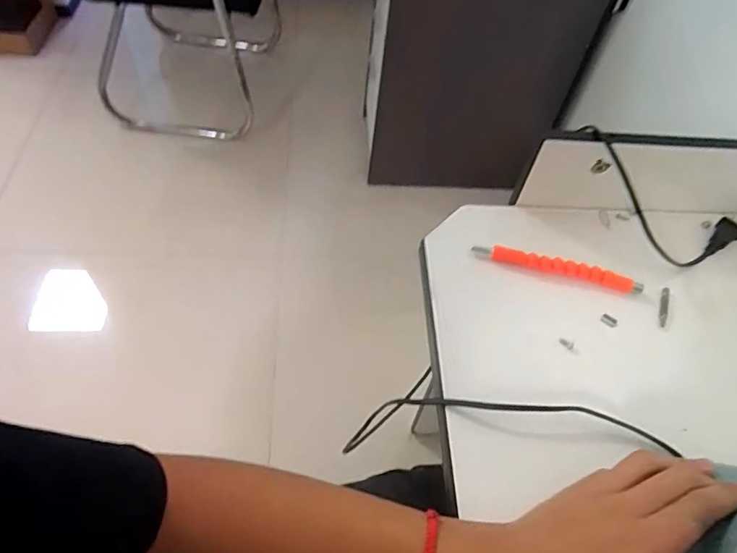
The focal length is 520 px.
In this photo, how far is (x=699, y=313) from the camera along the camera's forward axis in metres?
0.503

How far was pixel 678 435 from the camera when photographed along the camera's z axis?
429mm

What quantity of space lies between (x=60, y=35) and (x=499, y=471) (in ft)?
5.323

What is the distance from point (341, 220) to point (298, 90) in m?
0.644

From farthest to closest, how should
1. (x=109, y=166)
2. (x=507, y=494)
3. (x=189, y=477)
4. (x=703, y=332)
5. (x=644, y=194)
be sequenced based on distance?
(x=109, y=166) → (x=644, y=194) → (x=703, y=332) → (x=507, y=494) → (x=189, y=477)

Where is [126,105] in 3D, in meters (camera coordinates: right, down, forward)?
(-0.703, -0.498, 1.507)

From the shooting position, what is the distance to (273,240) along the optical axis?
1.659 m

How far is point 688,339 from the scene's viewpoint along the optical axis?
485 mm

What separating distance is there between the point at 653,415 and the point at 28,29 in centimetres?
197.3

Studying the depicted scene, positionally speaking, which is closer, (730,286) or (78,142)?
(730,286)

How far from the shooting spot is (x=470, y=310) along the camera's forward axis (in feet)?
1.652

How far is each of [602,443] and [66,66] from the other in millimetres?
1690

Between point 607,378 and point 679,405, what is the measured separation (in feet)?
0.200

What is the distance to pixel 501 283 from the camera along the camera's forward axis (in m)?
0.511

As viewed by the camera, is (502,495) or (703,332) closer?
(502,495)

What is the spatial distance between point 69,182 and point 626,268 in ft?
5.327

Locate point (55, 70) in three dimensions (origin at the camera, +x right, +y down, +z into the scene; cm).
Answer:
(-92.2, -60.6, 152.5)

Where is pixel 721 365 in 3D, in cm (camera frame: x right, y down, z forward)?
(32.0, 8.1, 46.9)

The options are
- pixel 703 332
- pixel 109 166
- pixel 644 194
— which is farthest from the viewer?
pixel 109 166

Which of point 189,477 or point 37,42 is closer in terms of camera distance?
point 189,477

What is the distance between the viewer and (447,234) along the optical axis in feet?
1.744

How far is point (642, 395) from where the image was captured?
448mm

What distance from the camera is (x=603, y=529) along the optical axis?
324 mm
